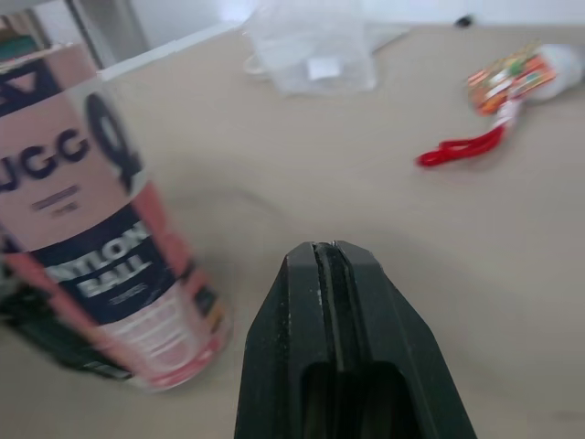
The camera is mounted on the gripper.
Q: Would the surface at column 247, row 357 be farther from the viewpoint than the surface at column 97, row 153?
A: No.
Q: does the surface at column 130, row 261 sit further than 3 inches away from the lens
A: Yes.
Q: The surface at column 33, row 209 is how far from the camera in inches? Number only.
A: 4.7
